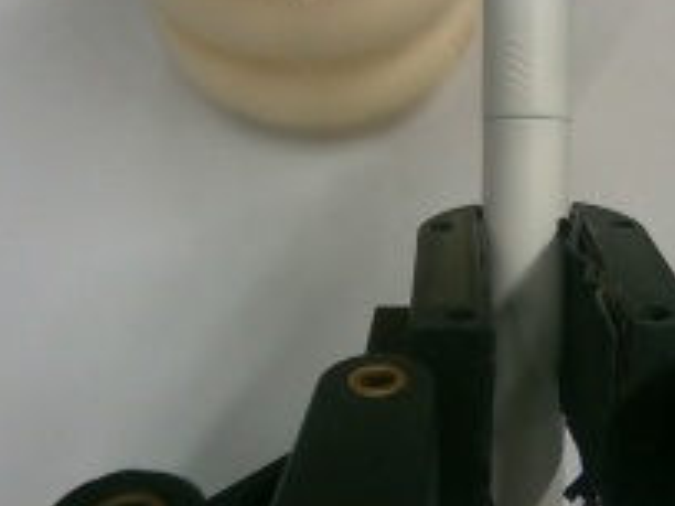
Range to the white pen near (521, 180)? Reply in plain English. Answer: The white pen near (521, 180) lies at roughly 3.4 inches from the camera.
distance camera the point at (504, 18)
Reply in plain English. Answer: Looking through the camera, the point at (504, 18) is about 3.2 inches away.
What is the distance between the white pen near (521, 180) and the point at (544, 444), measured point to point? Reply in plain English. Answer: Going straight from the white pen near (521, 180) to the point at (544, 444) covers 1.3 inches.
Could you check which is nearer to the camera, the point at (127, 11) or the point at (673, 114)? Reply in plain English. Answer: In the depth comparison of the point at (127, 11) and the point at (673, 114), the closer one is the point at (673, 114).
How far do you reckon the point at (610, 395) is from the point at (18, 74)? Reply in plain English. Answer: The distance separating the point at (610, 395) and the point at (18, 74) is roughly 9.3 inches.
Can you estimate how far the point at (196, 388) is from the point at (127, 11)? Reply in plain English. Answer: In the real scene, the point at (127, 11) and the point at (196, 388) are separated by 5.4 inches, point to point.
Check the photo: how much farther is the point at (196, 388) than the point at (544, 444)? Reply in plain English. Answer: The front-to-back separation from the point at (544, 444) back to the point at (196, 388) is 4.6 inches.
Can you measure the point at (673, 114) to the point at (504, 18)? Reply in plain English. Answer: The real-world distance between the point at (673, 114) and the point at (504, 18) is approximately 6.8 inches.
